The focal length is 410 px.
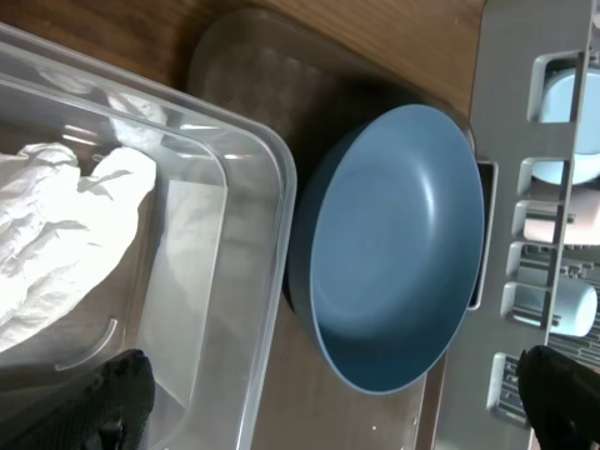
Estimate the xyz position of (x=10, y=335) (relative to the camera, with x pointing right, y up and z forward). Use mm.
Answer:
(-115, -44, 170)

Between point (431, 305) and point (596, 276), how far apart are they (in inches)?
21.65

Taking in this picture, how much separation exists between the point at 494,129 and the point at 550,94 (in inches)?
2.22

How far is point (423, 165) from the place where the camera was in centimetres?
32.6

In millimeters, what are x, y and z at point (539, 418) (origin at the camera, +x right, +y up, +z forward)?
(52, -42, 84)

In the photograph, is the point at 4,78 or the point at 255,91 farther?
the point at 255,91

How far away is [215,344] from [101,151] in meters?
0.103

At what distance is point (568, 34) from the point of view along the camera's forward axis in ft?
1.126

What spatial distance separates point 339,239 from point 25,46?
0.226 metres

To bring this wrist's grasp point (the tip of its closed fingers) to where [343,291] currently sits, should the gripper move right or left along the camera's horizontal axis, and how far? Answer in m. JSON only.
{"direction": "right", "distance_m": 0.026}

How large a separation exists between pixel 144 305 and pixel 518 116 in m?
0.359

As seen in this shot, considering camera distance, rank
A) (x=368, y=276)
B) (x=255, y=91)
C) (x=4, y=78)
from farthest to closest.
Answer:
(x=368, y=276) → (x=255, y=91) → (x=4, y=78)

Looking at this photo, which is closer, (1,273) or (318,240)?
(1,273)

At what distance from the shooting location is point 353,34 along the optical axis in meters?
0.287

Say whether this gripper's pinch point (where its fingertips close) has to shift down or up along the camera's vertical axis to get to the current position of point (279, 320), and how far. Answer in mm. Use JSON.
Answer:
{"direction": "down", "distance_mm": 30}

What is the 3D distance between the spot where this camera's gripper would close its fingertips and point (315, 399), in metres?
0.233

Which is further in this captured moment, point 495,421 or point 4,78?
point 495,421

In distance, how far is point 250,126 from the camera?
5.29 inches

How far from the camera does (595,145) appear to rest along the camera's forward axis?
0.369 metres

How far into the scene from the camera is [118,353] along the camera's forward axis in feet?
0.689

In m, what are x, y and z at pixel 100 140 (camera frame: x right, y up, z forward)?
(-0.089, 0.038, 0.189)

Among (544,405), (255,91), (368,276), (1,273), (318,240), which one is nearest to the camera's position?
(544,405)

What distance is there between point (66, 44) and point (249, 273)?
0.129 meters

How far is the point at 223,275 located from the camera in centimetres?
16.1

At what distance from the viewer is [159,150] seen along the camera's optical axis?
193 millimetres

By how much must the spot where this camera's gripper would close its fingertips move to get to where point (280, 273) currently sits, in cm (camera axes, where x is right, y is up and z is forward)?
(-1.3, 1.7, 5.3)

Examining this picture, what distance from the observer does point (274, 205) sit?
145 millimetres
